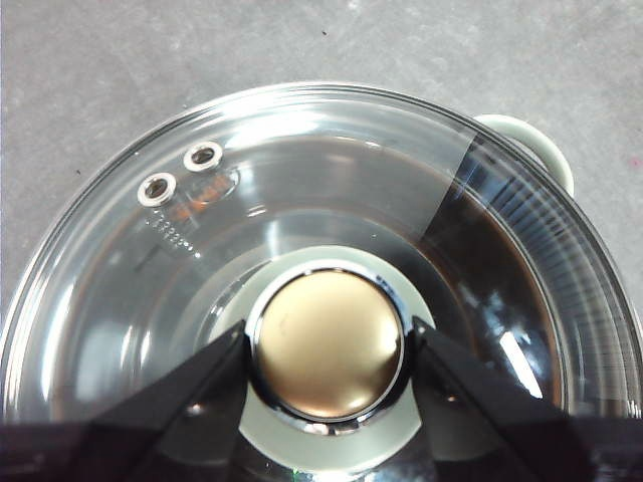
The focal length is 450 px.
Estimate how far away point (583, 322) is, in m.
0.164
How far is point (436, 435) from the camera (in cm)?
10.2
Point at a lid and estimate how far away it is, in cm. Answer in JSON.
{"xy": [159, 258], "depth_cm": 17.7}
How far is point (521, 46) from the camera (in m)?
0.405
